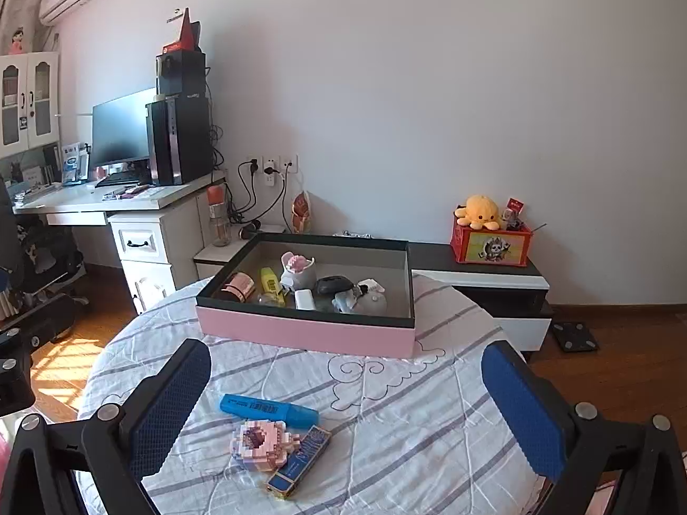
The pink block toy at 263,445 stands 2.4 centimeters high.
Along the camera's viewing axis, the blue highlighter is 28.2 centimeters out.
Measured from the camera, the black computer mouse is 39.2 centimeters away.
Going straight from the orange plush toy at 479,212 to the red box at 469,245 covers 14.4 centimeters.
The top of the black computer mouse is 7.6 centimeters above the work surface.
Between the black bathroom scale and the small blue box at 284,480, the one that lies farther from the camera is the black bathroom scale.
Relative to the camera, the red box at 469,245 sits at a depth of 127.5 centimeters.
